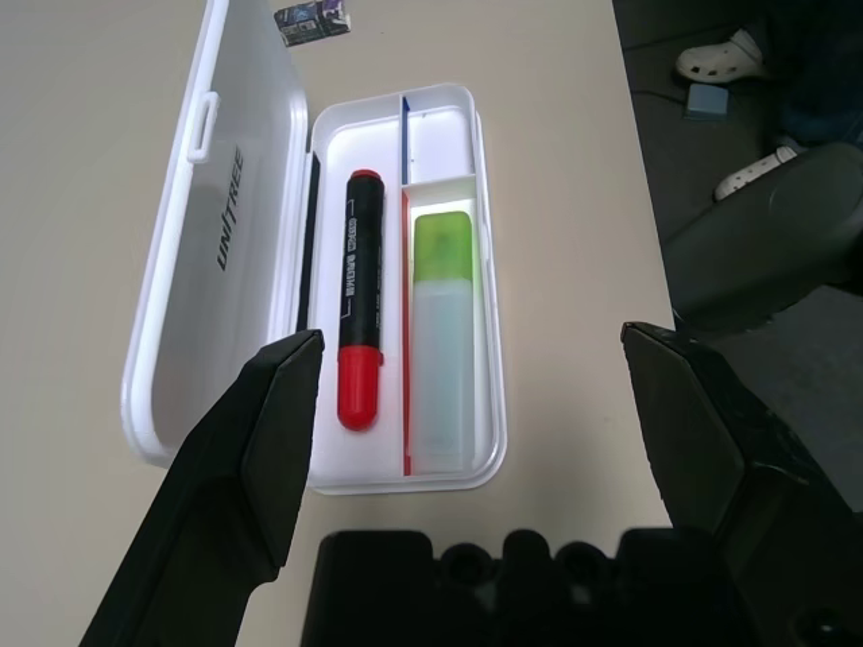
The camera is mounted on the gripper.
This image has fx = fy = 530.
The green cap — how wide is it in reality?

About 1.0 inches, judging by the image.

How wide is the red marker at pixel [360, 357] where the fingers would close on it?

Somewhere near 0.6 inches.

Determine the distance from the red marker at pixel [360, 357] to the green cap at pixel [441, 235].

Just about 2.7 inches.

